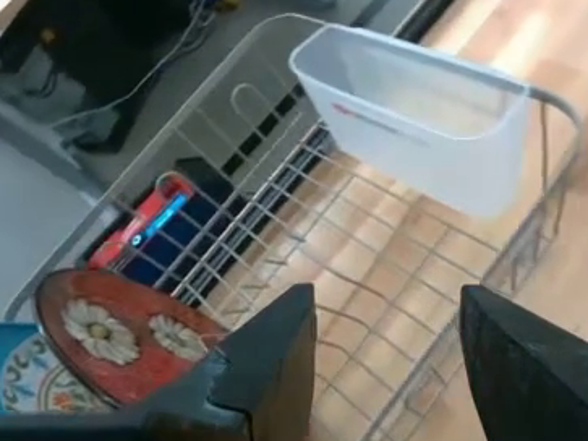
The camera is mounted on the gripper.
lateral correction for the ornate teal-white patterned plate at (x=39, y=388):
left
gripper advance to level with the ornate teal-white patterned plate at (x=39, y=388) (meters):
0.185
